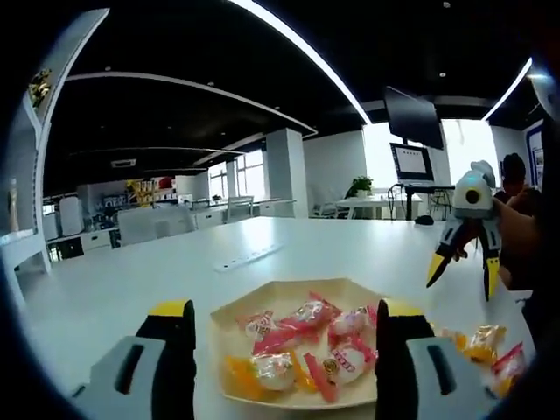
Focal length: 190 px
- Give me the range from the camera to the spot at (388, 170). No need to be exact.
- Roughly 3.7 m
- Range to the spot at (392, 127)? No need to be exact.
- Roughly 0.7 m
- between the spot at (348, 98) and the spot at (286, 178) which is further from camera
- The spot at (286, 178)
